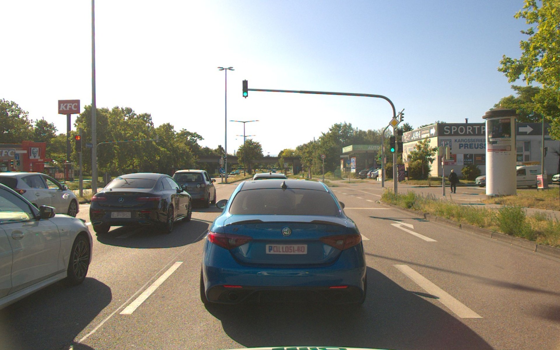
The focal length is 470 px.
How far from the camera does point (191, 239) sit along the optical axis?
10727mm

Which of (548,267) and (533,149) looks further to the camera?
(533,149)

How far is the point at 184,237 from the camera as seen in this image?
36.0ft

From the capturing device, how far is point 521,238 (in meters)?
10.6

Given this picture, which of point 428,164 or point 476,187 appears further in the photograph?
point 428,164

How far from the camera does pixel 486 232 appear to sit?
40.3 feet

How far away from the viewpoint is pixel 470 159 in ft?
182

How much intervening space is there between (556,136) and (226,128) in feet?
158

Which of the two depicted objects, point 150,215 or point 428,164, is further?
point 428,164

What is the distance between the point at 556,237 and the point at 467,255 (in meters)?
2.19

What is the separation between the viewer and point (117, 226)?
35.0 feet

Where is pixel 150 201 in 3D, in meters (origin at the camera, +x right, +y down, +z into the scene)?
(-3.09, 0.66, 10.84)

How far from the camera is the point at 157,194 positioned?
10.9 meters

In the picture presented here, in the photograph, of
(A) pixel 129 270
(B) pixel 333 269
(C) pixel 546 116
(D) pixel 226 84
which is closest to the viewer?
(B) pixel 333 269

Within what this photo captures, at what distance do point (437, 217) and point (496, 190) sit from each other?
27.2ft

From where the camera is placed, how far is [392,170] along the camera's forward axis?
205 ft

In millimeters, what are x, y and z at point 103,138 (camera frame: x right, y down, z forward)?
(-27001, -4804, 70062)

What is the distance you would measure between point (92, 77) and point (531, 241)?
22.6 m

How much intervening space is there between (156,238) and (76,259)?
4631 millimetres

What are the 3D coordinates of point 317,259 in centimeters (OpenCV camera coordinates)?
(33, 83, 470)

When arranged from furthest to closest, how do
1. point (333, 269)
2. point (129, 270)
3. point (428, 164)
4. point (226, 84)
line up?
1. point (226, 84)
2. point (428, 164)
3. point (129, 270)
4. point (333, 269)

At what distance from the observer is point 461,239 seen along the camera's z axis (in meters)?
11.5

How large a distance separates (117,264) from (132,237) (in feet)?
10.7
